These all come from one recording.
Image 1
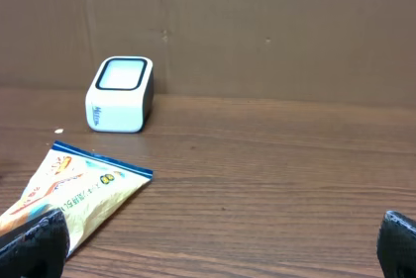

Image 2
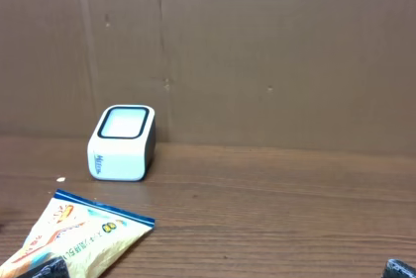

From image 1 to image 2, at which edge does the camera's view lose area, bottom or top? bottom
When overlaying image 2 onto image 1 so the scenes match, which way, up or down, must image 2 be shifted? up
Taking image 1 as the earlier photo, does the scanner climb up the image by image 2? no
